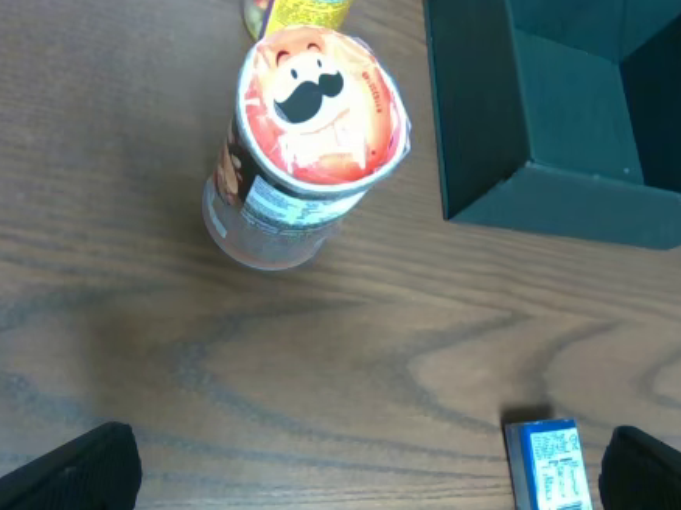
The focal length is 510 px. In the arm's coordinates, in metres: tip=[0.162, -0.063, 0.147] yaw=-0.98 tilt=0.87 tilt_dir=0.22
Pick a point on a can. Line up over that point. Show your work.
Can: at (319, 132)
Where the gripper would land: (224, 450)
Offset right in the picture ≈ 0.011 m
Offset up in the picture ≈ 0.118 m
Picture right, in the arm's axes = (cos(yaw), sin(yaw)) = (cos(-0.98), sin(-0.98)) = (0.557, -0.830)
Picture up, in the arm's axes = (-sin(yaw), cos(yaw)) = (0.830, 0.557)
Move = offset right * picture right + offset up * picture up = 0.011 * (0.557, -0.830) + 0.118 * (0.830, 0.557) = (0.104, 0.057) m
New position = tip + move = (0.162, -0.063) + (0.104, 0.057) = (0.266, -0.006) m
Distance to move = sqrt(0.104^2 + 0.057^2) = 0.119 m
Lined up already (within 0.02 m)? 0.119 >= 0.02, so no
